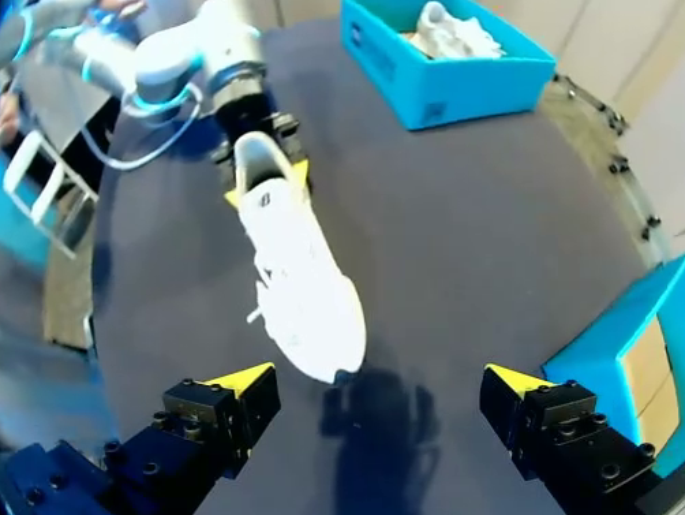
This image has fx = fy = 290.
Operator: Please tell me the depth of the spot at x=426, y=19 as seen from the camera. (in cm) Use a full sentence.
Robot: The distance from the camera to the spot at x=426, y=19 is 44.8cm.
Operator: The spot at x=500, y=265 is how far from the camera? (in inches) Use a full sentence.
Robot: In this image, the depth of the spot at x=500, y=265 is roughly 13.6in.
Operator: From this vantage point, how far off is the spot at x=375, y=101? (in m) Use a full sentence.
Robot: In camera coordinates, the spot at x=375, y=101 has a depth of 0.468m.
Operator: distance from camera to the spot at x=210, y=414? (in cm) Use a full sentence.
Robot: The spot at x=210, y=414 sits 6.6cm from the camera.
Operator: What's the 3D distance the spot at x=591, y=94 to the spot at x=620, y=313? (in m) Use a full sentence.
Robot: Measured in 3D, the distance from the spot at x=591, y=94 to the spot at x=620, y=313 is 2.590m.
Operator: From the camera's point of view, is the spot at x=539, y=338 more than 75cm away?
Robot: no
